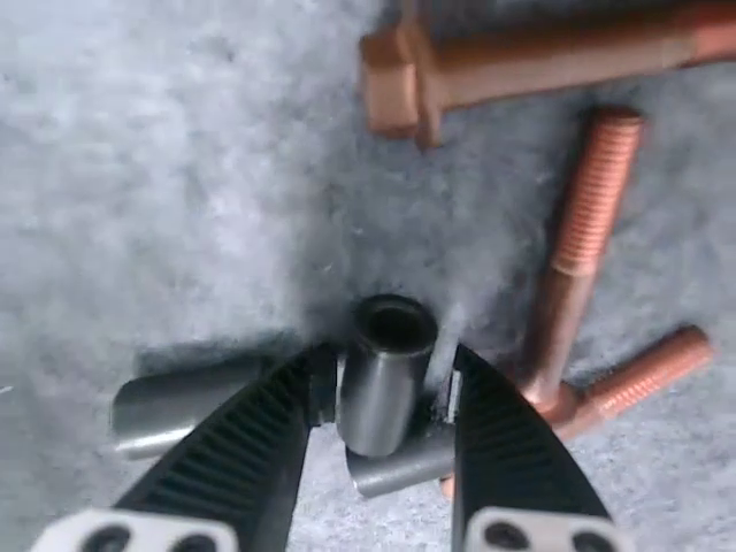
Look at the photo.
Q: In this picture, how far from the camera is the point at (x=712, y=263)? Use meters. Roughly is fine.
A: 0.11 meters
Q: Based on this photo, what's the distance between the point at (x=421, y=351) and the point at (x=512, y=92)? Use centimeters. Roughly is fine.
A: 5 centimeters
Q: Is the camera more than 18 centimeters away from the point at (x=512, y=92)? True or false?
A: False
